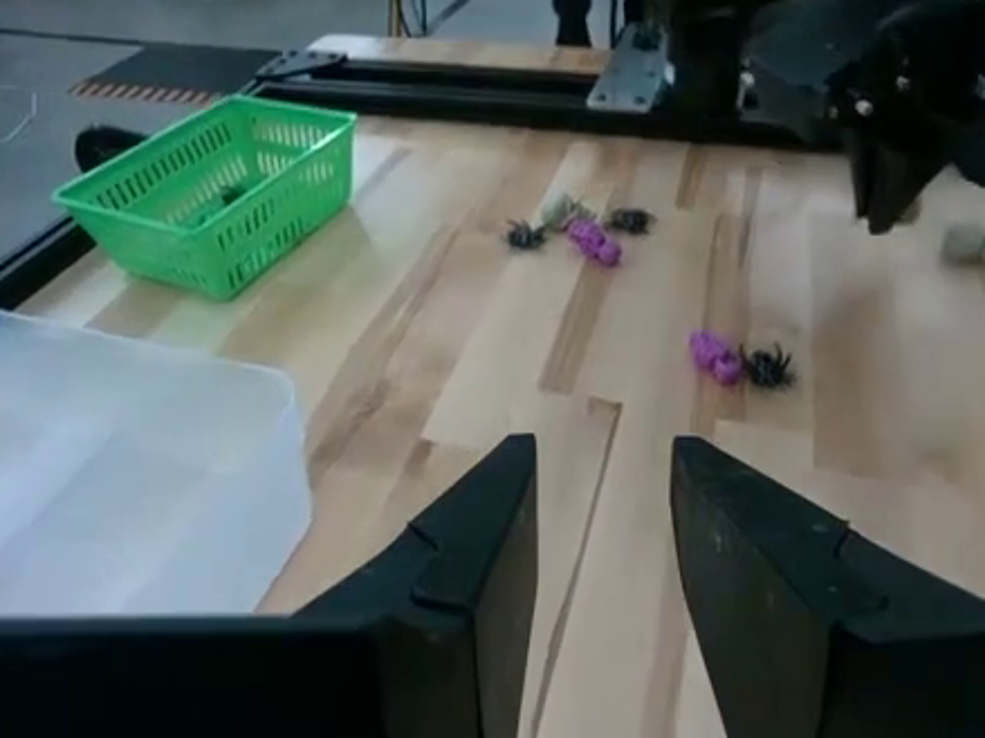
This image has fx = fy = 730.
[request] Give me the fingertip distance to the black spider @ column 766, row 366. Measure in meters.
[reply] 0.267 metres away.
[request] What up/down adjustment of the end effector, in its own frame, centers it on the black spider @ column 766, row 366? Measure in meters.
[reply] It's 0.078 metres down.
